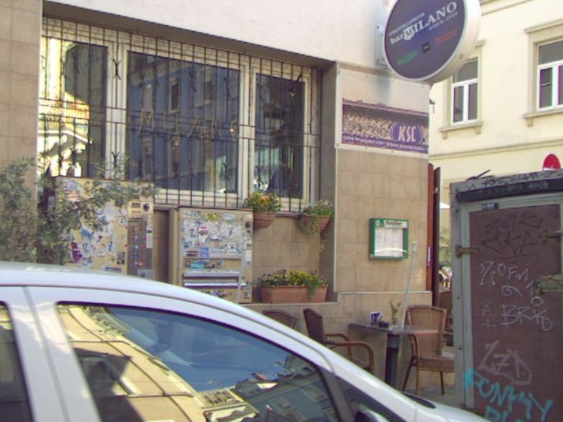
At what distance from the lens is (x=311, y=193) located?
8.00 m

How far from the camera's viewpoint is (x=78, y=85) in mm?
10379

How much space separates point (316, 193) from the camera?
788cm

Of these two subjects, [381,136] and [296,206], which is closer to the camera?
[296,206]

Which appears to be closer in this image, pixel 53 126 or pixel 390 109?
pixel 390 109

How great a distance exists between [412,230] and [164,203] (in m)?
3.19

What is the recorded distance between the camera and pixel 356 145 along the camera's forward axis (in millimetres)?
8062

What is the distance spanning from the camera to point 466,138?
24.9 metres

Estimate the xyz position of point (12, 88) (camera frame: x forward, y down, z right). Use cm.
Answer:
(551, -94, -211)

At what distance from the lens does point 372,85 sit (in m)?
8.24

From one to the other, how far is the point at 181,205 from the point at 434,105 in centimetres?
2040

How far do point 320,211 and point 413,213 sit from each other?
1419mm

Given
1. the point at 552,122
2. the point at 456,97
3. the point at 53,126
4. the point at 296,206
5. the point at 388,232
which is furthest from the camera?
the point at 456,97

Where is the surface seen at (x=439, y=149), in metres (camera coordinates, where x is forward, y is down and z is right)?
(25.49, -1.88, 4.95)

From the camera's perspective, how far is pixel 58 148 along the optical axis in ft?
42.1

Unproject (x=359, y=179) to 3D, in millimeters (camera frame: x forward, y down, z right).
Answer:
(8078, -311, 779)

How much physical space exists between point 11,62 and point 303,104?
135 inches

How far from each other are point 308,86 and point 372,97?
2.31 feet

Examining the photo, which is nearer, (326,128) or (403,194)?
(326,128)

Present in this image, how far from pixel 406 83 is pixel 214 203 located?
9.79ft

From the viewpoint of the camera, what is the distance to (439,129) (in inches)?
1006

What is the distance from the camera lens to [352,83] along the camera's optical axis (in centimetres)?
808

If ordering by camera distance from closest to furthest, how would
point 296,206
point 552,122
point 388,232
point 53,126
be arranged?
point 296,206 → point 388,232 → point 53,126 → point 552,122
